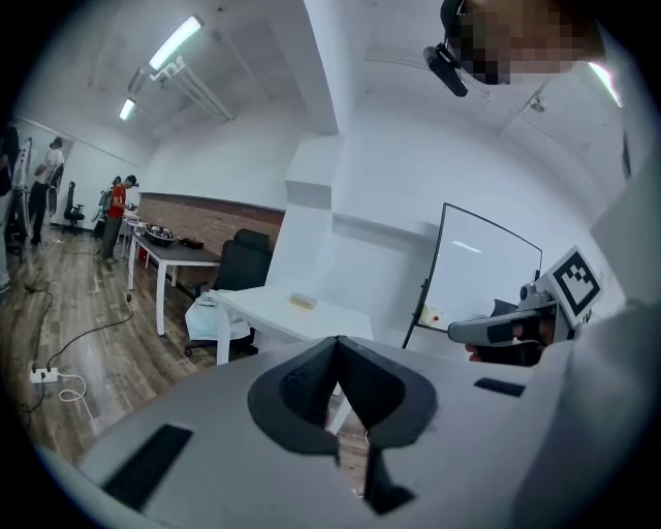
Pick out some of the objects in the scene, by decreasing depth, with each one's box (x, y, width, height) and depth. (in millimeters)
1. black office chair: [184, 229, 89, 128]; 1315 mm
2. white plastic bag: [185, 290, 65, 51]; 844 mm

